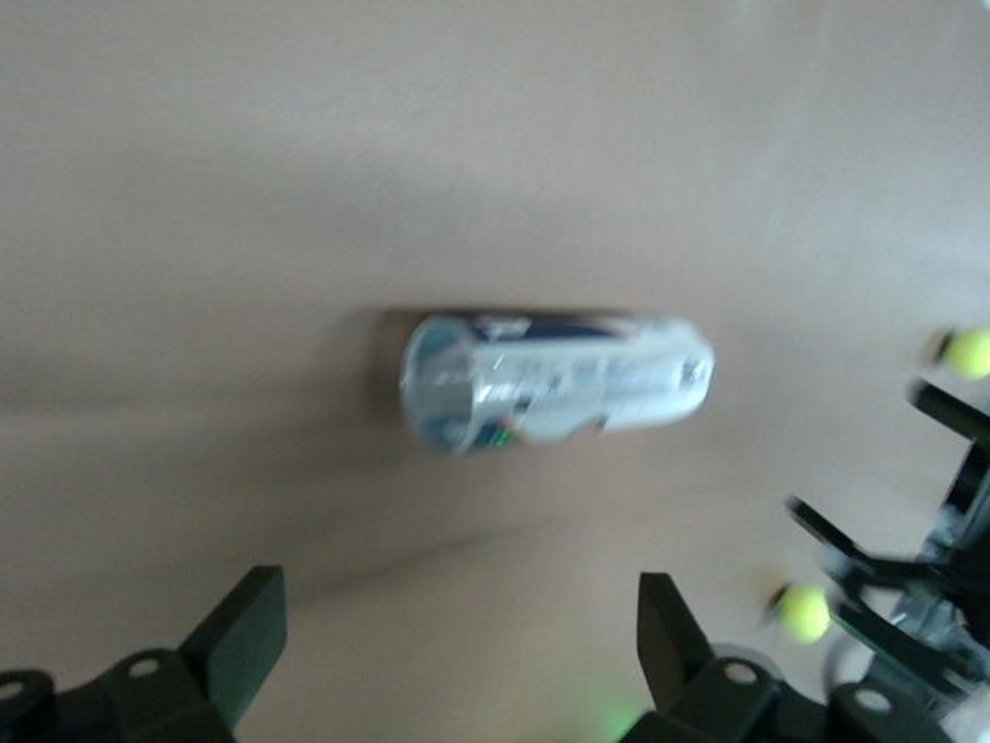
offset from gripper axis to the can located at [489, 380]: 0.5 centimetres to the right and 4.9 centimetres up
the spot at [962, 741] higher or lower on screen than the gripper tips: lower
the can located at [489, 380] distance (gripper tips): 15.1 centimetres
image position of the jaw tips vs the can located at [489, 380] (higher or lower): lower
